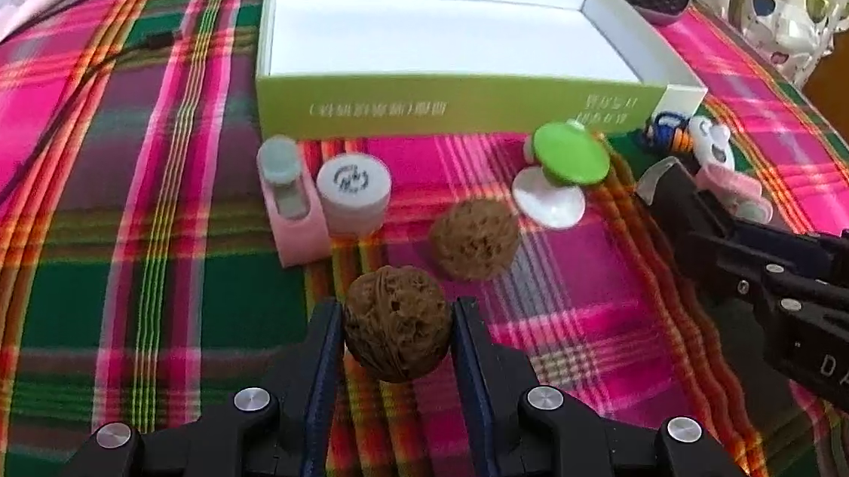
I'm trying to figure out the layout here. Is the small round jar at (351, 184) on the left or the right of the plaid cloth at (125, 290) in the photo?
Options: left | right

right

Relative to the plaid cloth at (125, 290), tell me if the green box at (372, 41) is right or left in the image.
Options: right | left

right

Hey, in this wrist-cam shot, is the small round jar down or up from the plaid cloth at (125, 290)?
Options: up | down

up

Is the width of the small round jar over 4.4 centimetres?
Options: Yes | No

No

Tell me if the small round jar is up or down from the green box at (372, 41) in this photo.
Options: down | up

down

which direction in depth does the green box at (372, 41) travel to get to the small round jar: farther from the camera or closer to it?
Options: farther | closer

closer

